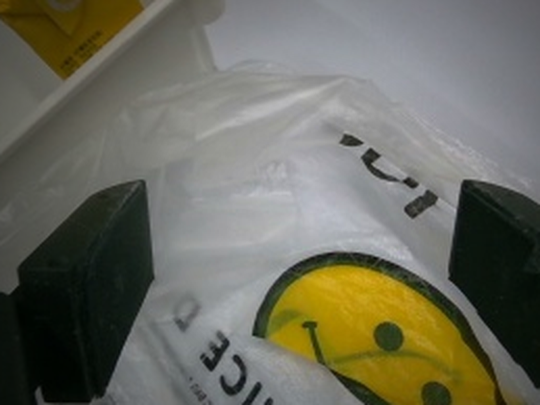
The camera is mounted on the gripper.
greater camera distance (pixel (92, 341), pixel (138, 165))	Pixel (138, 165).
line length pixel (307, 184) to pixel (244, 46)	3.6 in.
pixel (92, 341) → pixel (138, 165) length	4.6 in.
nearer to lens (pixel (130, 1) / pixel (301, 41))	Pixel (130, 1).
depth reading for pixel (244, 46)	9.8 in.
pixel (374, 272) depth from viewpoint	7.7 in.
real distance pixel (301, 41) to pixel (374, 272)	5.1 in.
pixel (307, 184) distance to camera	8.3 in.
